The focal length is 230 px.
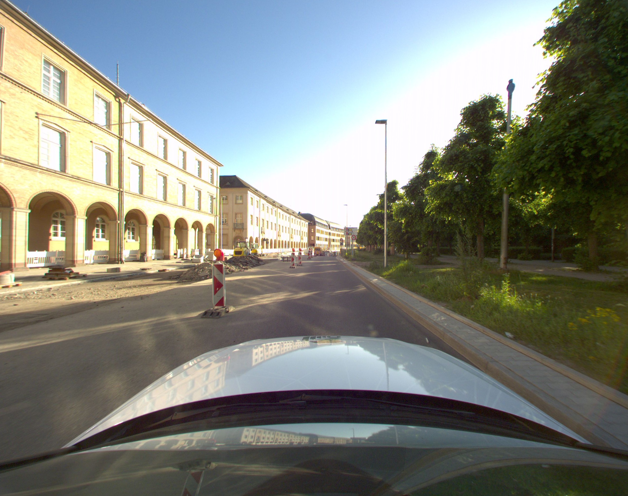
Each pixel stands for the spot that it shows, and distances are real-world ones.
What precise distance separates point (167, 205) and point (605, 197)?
30065mm

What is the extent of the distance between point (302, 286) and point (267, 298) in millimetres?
2346

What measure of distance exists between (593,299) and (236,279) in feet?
40.7

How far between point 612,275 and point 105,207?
2823 cm

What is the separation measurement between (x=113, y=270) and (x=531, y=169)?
20621mm

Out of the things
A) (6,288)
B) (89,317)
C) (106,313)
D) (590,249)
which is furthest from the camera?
(590,249)

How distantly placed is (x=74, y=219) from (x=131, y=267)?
174 inches

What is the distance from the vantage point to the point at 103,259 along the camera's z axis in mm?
18548

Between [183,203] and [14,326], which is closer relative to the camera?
[14,326]

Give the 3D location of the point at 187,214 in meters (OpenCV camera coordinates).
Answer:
(-15.45, -3.73, 27.66)

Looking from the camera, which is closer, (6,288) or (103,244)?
(6,288)

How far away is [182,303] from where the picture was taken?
258 inches

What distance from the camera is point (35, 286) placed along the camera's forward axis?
990 cm

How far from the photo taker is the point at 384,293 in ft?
25.0

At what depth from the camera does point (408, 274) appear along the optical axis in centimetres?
1027

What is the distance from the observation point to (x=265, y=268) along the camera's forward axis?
17.2 m

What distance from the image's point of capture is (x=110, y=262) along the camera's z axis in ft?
61.1

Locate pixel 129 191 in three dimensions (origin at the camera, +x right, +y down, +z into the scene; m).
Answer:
(-15.82, -4.52, 19.62)

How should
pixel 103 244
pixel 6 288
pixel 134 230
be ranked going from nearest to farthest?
pixel 6 288 → pixel 103 244 → pixel 134 230

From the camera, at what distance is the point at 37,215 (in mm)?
16119

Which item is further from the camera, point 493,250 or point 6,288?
point 493,250

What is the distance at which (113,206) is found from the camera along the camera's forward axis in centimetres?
1838

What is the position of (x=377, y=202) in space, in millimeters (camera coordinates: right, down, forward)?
(10562, -7747, 41981)
